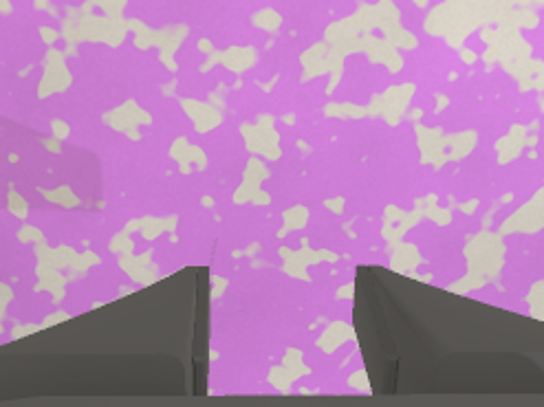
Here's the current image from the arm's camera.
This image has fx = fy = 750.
Operator: Could you work out the distance between the spot at (x=311, y=23) and the spot at (x=300, y=353), in centimetres?
Robot: ~7.7 cm
Operator: Distance between the spot at (x=179, y=91) and the spot at (x=75, y=7) please
(in centimetres)
Robot: ~2.6 cm
Operator: How far is the spot at (x=179, y=91) from me, looking through this camera, in centimetres?
Robot: ~14.8 cm
Operator: I'd like the distance from the camera to the spot at (x=300, y=353). (in centimetres)
Robot: ~17.6 cm
Operator: When you look at this photo, can you tell me which of the two, the spot at (x=75, y=7) or the spot at (x=216, y=357), is positioned farther away from the camera that took it?
Robot: the spot at (x=216, y=357)
Operator: Are the camera and the spot at (x=38, y=64) separated by more than 30 cm? (Y/N)
Robot: N
Operator: Give the depth of the spot at (x=311, y=23) relative to the camera. (in centimetres)
Robot: ~14.3 cm
